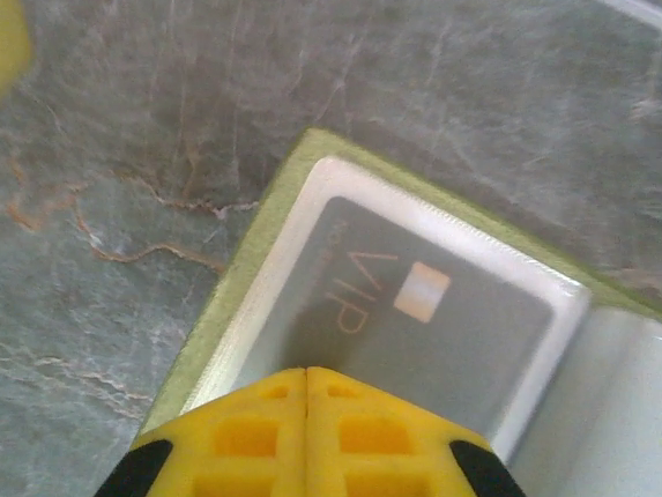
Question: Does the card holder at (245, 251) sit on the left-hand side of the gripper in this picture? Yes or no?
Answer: Yes.

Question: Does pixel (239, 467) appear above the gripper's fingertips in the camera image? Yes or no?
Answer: No.

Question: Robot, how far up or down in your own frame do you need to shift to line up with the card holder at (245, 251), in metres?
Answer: up: 0.020

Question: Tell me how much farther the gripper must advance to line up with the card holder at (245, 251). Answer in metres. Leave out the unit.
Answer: 0.024

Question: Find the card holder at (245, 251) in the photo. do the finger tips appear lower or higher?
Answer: Lower.

